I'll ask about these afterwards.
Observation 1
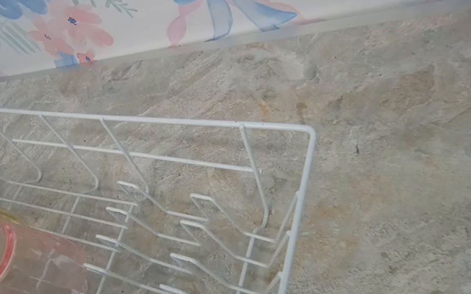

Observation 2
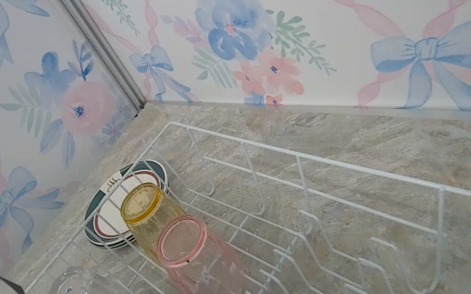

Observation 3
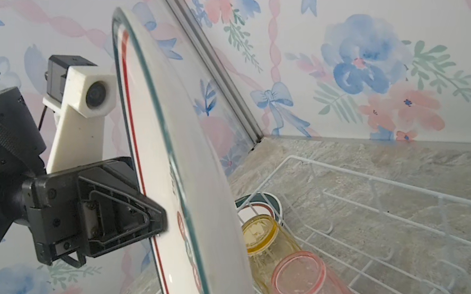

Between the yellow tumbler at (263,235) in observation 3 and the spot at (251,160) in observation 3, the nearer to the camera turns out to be the yellow tumbler at (263,235) in observation 3.
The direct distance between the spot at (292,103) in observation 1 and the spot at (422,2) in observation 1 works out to 195mm.
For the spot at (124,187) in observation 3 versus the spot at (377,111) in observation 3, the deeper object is the spot at (377,111) in observation 3.
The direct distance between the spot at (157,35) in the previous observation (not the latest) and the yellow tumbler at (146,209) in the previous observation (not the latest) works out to 434mm.
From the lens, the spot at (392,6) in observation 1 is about 469mm away.
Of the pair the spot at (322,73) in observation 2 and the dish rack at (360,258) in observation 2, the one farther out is the spot at (322,73) in observation 2.
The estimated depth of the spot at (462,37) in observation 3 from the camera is 503mm.
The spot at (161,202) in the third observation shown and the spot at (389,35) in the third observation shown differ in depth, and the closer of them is the spot at (161,202) in the third observation shown.
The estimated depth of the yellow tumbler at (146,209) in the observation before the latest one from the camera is 451mm.
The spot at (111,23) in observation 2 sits 819mm from the camera.
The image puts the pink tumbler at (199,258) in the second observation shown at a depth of 373mm.
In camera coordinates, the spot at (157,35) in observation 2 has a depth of 768mm.
